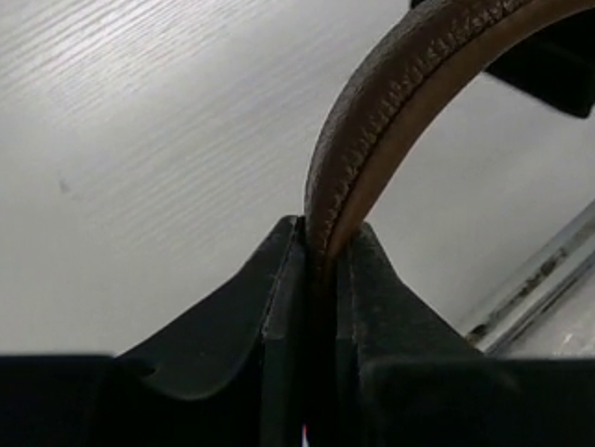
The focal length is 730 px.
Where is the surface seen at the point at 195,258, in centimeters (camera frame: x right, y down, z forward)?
(-5.3, 1.8, 39.2)

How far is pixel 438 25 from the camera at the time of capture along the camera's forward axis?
11.8 cm

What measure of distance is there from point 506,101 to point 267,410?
0.401 m

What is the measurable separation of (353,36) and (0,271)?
22.9cm

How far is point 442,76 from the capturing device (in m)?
0.118

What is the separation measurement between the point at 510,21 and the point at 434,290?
31.7cm

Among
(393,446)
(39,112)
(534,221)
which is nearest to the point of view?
(393,446)

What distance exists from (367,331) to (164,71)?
0.333 meters

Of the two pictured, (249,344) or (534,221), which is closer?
(249,344)

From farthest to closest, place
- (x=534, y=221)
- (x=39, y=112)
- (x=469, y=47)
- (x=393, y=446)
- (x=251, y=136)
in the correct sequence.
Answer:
(x=534, y=221), (x=251, y=136), (x=39, y=112), (x=469, y=47), (x=393, y=446)

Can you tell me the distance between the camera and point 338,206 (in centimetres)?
12.2

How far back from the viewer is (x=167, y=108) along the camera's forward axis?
39.4 cm

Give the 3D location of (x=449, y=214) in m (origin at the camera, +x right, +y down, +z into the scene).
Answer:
(0.091, -0.006, 0.428)

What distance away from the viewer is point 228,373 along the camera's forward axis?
0.222 feet

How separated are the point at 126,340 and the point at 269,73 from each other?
0.162m

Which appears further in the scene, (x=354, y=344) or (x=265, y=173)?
(x=265, y=173)

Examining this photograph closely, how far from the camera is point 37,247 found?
374 mm

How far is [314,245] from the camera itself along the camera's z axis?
0.124 meters

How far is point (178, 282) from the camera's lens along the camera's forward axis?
38.9cm

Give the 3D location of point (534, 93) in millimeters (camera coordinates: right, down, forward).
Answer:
(90, -49, 267)

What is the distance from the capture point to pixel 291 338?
0.321 ft

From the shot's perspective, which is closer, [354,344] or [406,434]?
[406,434]

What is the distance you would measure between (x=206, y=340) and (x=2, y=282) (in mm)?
314
